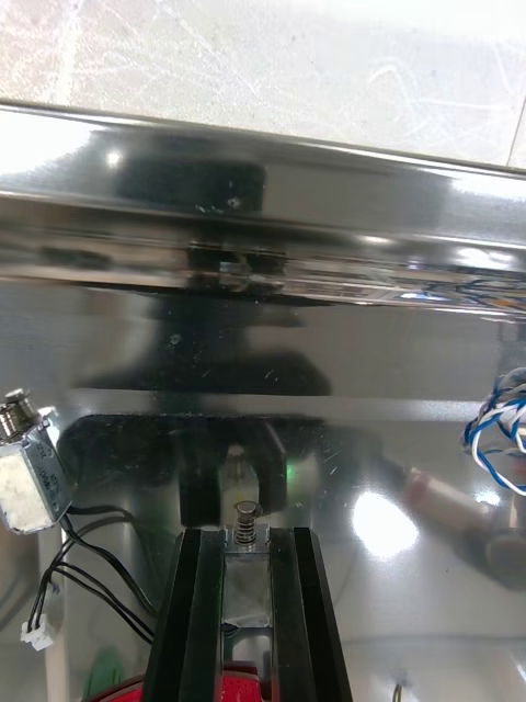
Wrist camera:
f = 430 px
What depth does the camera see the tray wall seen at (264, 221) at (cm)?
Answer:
approximately 6.2 centimetres
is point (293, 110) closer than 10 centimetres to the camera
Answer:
yes
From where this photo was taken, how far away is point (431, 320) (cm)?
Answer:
approximately 10.3 centimetres
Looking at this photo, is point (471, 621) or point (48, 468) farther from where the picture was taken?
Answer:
point (471, 621)
